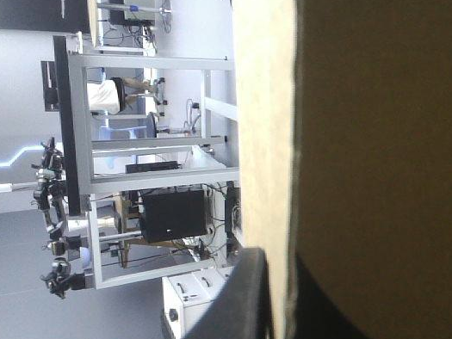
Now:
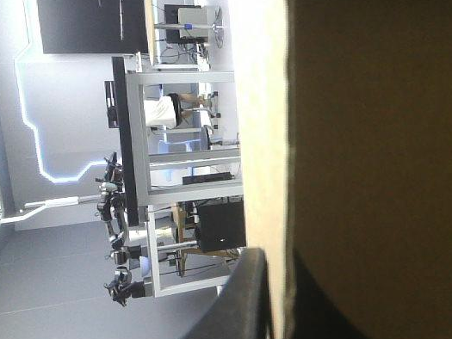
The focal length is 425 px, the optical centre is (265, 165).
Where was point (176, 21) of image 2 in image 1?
[120, 2]
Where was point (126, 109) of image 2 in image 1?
[68, 92]
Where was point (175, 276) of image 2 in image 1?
[117, 267]
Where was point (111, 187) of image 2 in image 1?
[49, 175]
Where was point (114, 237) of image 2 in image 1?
[52, 226]
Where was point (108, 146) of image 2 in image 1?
[43, 131]
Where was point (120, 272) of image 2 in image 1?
[58, 263]
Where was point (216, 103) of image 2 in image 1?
[163, 90]
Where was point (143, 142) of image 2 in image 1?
[86, 127]
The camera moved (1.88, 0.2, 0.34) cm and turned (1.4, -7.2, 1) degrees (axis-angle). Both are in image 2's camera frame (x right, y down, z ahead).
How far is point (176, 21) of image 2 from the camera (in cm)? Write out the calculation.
Match in image 1: (120, 2)
Lens distortion: small
Without the rotation = (120, 2) rotated by (-1.4, 7.2, -1) degrees = (176, 21)
Disparity in x = 176 - 176 = 0 px, too small to triangulate
Depth ~ 555.6 cm
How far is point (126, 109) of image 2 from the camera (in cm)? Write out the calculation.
Match in image 1: (68, 92)
Lens distortion: small
Without the rotation = (68, 92) rotated by (-1.4, 7.2, -1) degrees = (129, 109)
Disparity in x = 129 - 126 = 3 px, too small to triangulate
Depth ~ 202.7 cm
